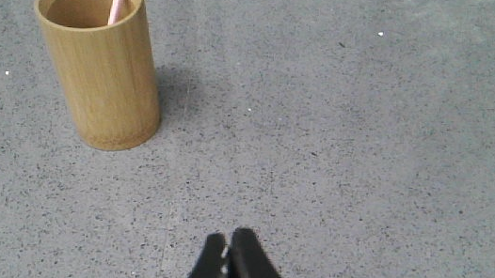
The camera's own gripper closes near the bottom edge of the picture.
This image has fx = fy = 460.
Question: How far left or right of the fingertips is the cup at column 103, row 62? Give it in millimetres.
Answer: Looks like 94mm to the left.

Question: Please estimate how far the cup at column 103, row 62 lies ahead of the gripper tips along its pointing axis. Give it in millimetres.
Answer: 235mm more.

